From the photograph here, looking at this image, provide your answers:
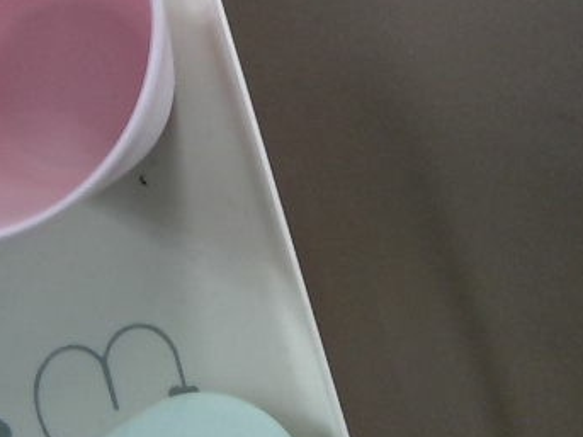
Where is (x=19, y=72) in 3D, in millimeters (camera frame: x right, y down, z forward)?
(-75, -40, 210)

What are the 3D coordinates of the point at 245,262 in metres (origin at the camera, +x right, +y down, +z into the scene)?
(-0.013, 0.012, 0.217)

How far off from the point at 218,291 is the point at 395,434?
0.061 metres

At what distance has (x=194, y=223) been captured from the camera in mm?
216

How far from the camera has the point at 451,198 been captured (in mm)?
217

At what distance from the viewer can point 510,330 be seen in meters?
0.219

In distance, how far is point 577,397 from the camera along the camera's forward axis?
0.722 ft

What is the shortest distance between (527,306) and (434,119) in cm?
5.6

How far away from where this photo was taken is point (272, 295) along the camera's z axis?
8.55 inches

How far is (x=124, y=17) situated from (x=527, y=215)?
0.400 ft

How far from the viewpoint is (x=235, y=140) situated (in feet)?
0.704

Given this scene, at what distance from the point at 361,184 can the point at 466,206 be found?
0.029 metres

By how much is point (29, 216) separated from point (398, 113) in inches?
4.40

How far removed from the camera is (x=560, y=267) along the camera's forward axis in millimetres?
219

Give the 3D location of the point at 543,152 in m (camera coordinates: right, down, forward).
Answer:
(0.068, -0.018, 0.217)

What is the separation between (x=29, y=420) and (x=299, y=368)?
0.076 meters

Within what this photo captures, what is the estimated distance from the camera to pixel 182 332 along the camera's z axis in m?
0.217

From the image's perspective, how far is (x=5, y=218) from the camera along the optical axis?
0.485 ft
